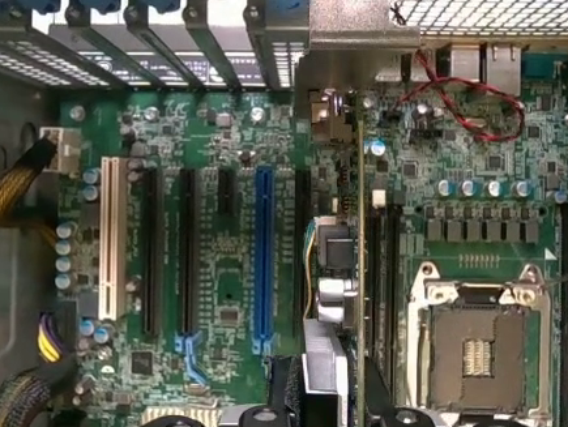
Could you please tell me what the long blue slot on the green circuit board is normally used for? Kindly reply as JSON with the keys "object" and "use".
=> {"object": "long blue slot", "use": "plugging an expansion card, such as a graphics card, into a computer"}
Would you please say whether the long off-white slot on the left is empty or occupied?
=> It is empty.
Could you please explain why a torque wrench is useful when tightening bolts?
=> It lets you tighten a bolt to a set torque, so it is neither too loose nor too tight.
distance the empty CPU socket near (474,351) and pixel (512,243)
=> 2.4 inches
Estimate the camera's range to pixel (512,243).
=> 11.0 inches
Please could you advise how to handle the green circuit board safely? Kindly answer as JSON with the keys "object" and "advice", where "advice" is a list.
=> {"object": "green circuit board", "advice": ["switch off and unplug the power first", "ground yourself to avoid static damage", "avoid pressing on the small components"]}
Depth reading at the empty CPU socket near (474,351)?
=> 11.1 inches
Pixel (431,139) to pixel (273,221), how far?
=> 3.8 inches
